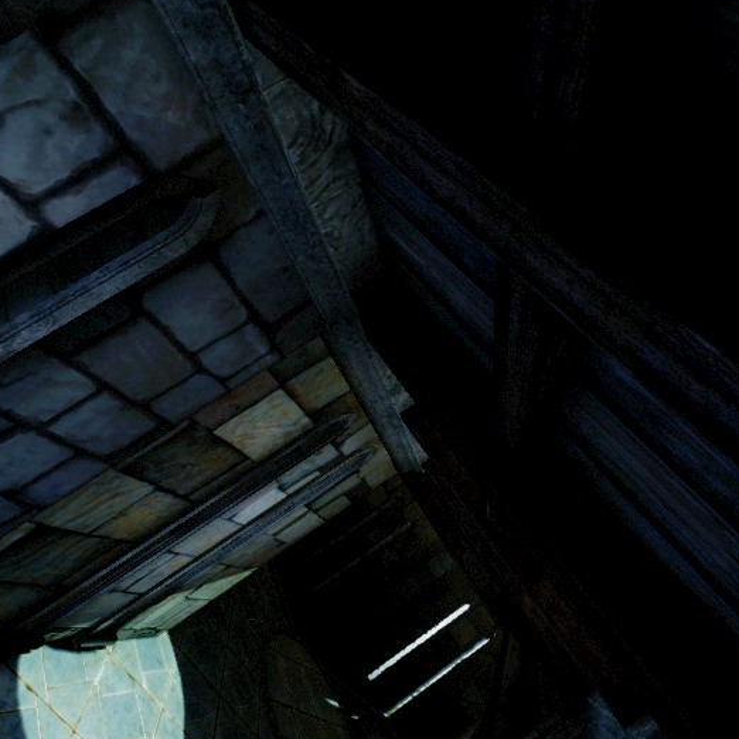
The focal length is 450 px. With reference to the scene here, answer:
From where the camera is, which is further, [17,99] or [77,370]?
[77,370]

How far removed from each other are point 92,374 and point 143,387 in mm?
306

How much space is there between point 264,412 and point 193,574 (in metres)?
2.64

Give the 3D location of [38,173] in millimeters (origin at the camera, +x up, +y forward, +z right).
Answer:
(751, 1740, -1266)

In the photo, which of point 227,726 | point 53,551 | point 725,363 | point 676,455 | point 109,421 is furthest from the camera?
point 227,726

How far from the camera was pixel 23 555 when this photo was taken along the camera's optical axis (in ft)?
11.0

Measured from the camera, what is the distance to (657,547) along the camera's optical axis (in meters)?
1.74

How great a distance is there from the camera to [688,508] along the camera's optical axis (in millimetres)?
1383

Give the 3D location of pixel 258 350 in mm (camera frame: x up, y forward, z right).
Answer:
(131, 3055, -751)

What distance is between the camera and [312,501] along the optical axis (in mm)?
5438

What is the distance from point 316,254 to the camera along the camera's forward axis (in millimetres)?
2615

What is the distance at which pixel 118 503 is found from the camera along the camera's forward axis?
3501 millimetres

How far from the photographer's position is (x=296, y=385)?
3.62 metres

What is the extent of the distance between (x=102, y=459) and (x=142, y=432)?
318 mm

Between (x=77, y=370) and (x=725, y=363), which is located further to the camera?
(x=77, y=370)

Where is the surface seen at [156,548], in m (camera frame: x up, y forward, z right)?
(-1.68, 4.28, -2.01)

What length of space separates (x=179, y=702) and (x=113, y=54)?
6745 millimetres

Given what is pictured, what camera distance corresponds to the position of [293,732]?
7.62 m

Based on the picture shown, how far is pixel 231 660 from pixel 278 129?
7931 millimetres

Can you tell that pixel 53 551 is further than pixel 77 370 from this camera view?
Yes

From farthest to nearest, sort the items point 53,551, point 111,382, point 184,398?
point 53,551 > point 184,398 > point 111,382

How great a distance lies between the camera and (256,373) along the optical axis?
3.21 metres

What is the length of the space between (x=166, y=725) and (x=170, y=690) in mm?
433
